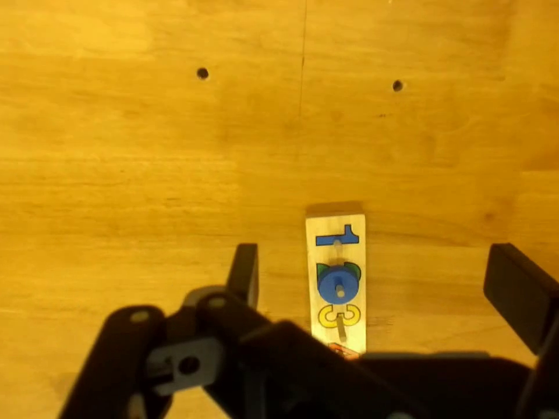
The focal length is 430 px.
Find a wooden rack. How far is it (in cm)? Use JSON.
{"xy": [353, 254], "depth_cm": 39.4}
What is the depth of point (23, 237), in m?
0.387
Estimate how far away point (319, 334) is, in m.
0.426
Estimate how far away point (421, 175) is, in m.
0.379
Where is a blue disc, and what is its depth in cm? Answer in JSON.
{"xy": [335, 280], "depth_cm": 39.2}
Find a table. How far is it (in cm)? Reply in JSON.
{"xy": [99, 192], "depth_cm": 37.5}
